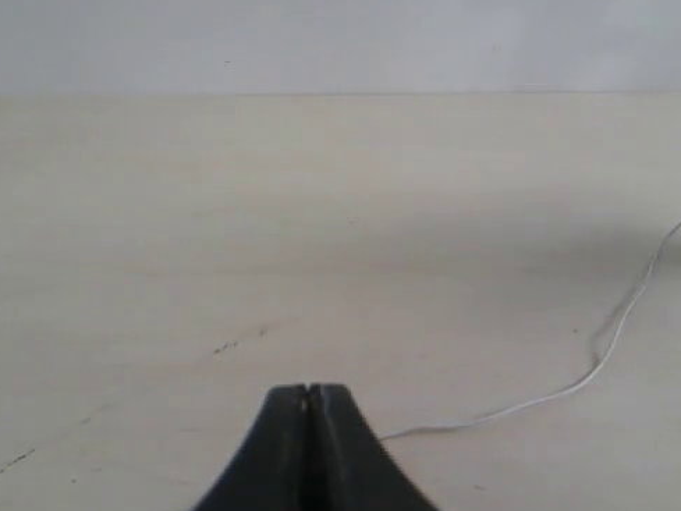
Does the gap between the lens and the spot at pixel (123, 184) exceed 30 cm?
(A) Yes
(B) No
A
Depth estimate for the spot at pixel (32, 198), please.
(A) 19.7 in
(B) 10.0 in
A
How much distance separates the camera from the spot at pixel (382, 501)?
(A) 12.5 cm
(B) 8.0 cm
B
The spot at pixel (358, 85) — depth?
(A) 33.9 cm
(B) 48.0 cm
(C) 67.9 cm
C
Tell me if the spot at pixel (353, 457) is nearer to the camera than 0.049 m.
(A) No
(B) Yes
A
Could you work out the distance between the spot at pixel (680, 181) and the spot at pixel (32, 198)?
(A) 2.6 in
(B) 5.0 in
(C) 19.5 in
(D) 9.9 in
C
